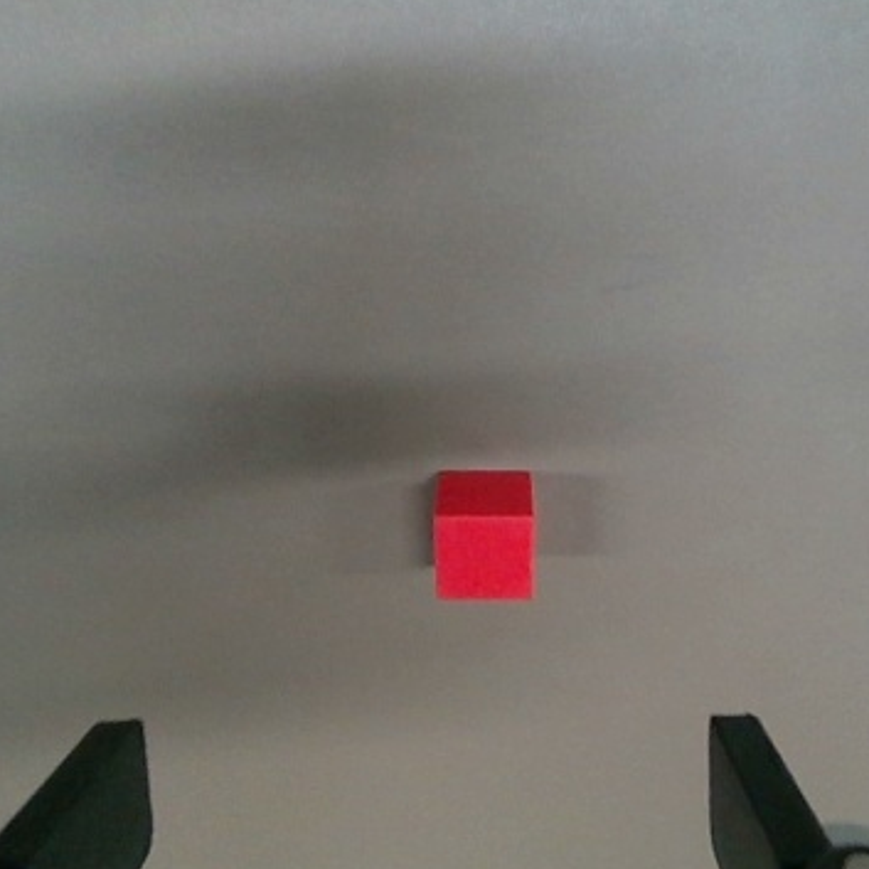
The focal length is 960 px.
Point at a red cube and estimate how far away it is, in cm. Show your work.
Pixel: (483, 537)
Edges: (484, 471), (484, 599)
Size in the image = 599 − 471 = 128 px
Actual size ≈ 4.7 cm
Depth = focal length × actual size ÷ size in the image = 960 × 4.7 ÷ 128 = 35.2 cm
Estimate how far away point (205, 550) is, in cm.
37.5
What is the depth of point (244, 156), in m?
0.318
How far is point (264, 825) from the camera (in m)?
0.429
